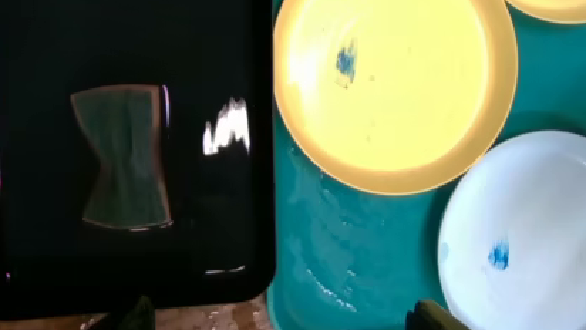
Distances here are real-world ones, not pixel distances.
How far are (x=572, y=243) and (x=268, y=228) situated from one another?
0.25 m

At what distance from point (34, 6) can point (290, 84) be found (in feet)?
0.58

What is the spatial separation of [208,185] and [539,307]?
0.28 metres

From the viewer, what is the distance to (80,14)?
29.9cm

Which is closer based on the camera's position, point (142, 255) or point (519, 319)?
point (142, 255)

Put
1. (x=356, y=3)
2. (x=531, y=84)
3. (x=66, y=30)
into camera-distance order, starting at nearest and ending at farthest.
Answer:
(x=66, y=30) → (x=356, y=3) → (x=531, y=84)

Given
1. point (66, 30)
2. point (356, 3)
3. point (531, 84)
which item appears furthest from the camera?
point (531, 84)

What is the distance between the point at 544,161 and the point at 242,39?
10.06 inches

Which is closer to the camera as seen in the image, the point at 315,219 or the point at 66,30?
the point at 66,30

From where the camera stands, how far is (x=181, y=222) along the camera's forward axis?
325 millimetres

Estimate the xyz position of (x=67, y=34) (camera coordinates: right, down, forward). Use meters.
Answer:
(-0.149, -0.086, 0.298)

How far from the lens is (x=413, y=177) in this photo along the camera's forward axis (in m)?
0.35

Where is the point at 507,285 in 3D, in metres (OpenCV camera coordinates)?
(0.170, 0.096, 0.371)

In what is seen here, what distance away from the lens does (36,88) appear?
297 mm

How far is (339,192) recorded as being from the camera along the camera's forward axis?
0.35m

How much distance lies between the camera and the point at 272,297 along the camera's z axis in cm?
33.4

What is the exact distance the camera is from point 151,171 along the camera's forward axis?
298mm

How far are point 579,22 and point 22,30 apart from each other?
40.5cm

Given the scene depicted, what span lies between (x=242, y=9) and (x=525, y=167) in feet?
0.82

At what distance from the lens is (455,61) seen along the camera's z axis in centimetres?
35.3

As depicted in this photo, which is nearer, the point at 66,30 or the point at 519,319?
the point at 66,30

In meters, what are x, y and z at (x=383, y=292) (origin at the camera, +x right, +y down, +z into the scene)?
(0.070, 0.099, 0.364)

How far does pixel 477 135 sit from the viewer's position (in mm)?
356
